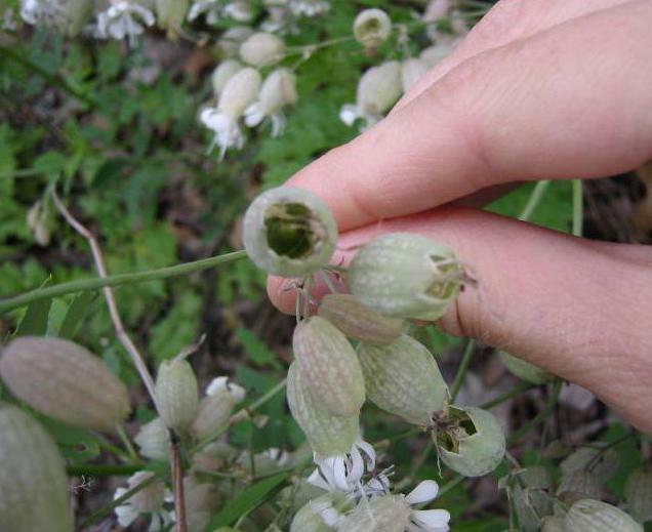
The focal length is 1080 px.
### I need the length of the white flower at <232, 110>.
2.2 cm

### i need the depth for the green leaf at <247, 500>
Options: 58.3 cm | 10.8 cm | 18.9 cm | 33.2 cm
18.9 cm

### Would a 2.5 cm slot accommodate the green seed pod at <405, 276> widthwise?
Options: Yes | No
Yes

